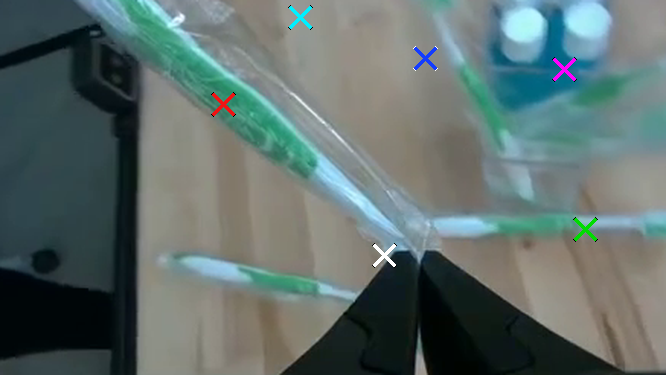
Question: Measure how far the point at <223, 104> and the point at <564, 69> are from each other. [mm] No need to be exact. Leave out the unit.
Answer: 222

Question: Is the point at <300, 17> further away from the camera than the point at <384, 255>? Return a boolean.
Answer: true

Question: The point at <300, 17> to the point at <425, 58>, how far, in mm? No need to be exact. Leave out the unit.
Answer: 123

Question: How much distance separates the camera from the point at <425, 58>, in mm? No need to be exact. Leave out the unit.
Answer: 384

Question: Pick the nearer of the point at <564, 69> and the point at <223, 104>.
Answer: point at <223, 104>

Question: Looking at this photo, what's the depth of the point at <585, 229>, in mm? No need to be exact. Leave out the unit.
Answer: 301

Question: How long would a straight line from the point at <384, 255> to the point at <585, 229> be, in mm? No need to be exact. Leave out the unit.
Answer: 131

